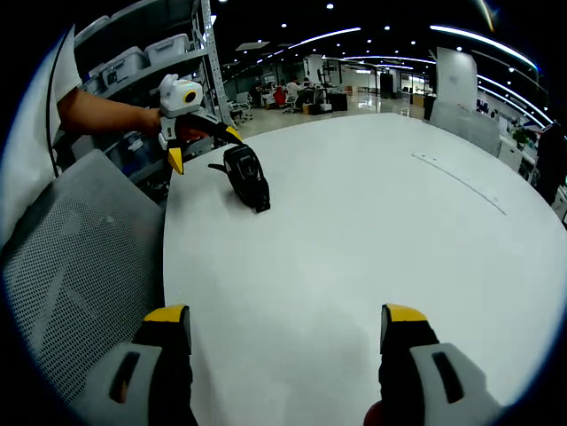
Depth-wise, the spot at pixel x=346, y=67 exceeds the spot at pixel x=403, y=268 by 165.2 inches.
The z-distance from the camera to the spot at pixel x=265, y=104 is 191.0 inches.
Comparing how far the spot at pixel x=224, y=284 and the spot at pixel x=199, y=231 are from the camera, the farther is the spot at pixel x=199, y=231.
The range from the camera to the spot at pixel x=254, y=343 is 5.4 inches.
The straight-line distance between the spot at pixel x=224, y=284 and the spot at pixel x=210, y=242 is 2.9 inches.
